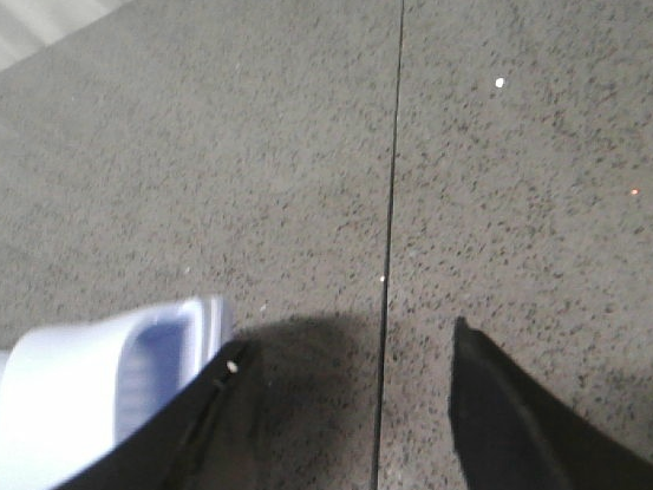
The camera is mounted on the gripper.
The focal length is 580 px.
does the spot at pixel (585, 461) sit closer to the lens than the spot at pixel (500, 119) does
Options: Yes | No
Yes
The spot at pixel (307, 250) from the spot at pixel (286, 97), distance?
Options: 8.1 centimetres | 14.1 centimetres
14.1 centimetres
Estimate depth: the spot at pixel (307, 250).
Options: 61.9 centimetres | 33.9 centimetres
33.9 centimetres
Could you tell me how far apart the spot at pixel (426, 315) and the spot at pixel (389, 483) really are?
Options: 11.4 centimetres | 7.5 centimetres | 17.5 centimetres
7.5 centimetres
